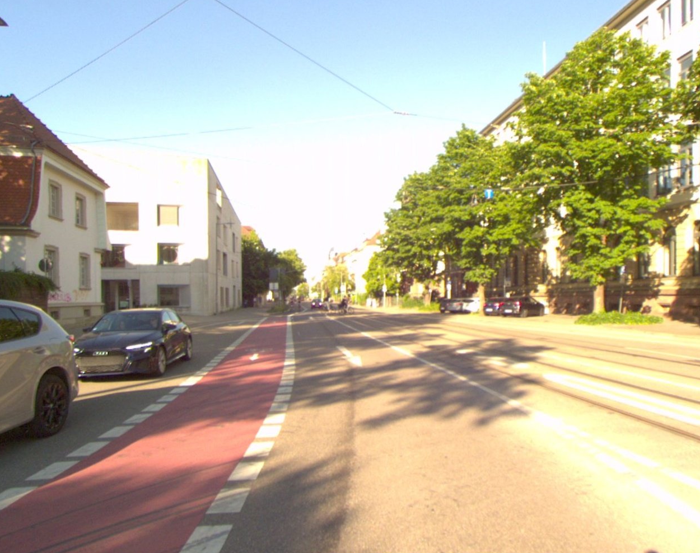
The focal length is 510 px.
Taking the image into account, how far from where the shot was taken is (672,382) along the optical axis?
9.11 meters

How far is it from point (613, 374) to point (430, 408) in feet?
16.2

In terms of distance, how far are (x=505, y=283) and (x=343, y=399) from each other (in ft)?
123

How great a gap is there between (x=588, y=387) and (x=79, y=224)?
27.4 m

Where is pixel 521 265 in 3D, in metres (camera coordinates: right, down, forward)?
(16.12, -1.00, 46.48)

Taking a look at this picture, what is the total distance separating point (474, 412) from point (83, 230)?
26.8m

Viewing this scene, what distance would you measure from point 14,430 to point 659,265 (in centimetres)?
3173

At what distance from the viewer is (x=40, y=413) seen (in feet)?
20.0

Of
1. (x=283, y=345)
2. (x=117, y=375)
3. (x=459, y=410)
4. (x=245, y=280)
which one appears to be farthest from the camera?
(x=245, y=280)

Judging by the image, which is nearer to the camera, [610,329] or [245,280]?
[610,329]

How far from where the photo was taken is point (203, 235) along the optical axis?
45357 millimetres

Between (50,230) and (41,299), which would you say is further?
(50,230)

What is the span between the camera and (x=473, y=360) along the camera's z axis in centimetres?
1265

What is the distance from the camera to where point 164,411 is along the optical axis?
314 inches

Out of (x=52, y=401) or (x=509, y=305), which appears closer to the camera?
(x=52, y=401)

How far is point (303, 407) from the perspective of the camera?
7.94m

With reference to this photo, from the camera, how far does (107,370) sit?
9953 millimetres

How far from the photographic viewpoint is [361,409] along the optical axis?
302 inches

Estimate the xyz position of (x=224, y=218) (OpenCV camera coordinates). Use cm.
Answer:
(-1299, -601, 5537)

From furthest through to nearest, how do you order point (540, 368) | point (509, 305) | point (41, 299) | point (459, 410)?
1. point (509, 305)
2. point (41, 299)
3. point (540, 368)
4. point (459, 410)

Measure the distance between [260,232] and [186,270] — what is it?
35843 millimetres

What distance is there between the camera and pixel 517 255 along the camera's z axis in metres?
48.2

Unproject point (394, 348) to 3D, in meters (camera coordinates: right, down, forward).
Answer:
(1.45, 2.30, 15.80)
